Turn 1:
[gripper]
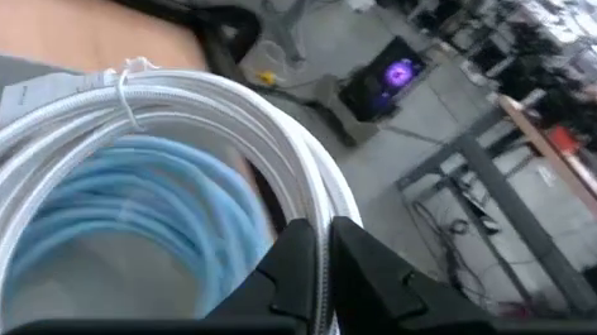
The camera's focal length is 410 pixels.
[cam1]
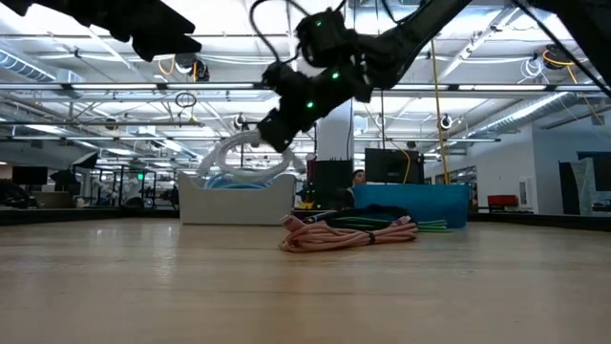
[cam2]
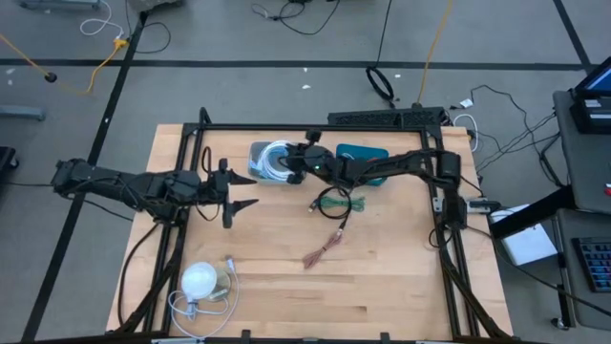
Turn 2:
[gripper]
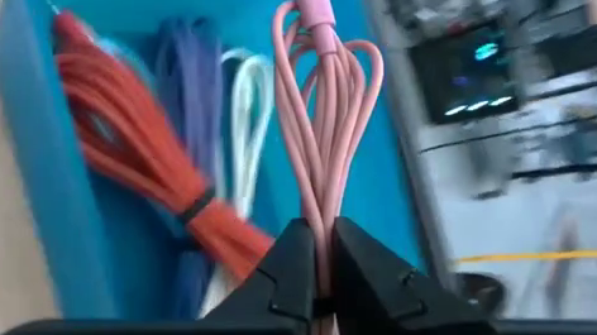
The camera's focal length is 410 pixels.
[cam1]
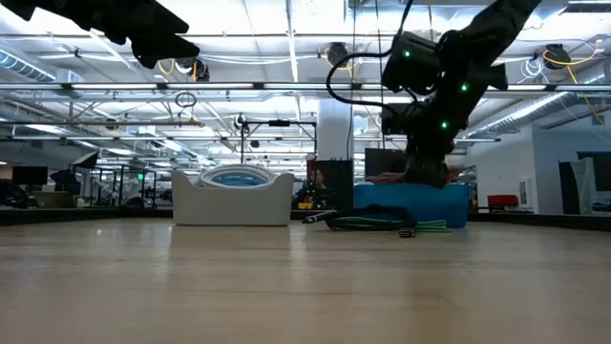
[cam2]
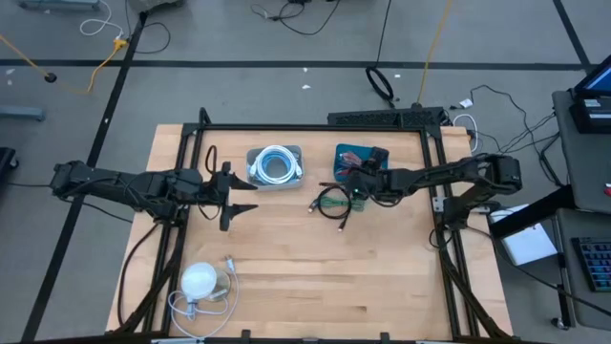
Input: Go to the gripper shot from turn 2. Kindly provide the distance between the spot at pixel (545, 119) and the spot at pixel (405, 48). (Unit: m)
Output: 1.1 m
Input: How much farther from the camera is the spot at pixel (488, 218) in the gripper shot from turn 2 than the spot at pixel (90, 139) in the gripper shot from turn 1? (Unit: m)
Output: 2.6 m
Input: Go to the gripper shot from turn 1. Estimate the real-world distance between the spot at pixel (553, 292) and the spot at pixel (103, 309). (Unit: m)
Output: 2.6 m
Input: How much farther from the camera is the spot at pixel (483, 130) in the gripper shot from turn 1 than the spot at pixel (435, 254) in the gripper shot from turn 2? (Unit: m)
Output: 2.2 m
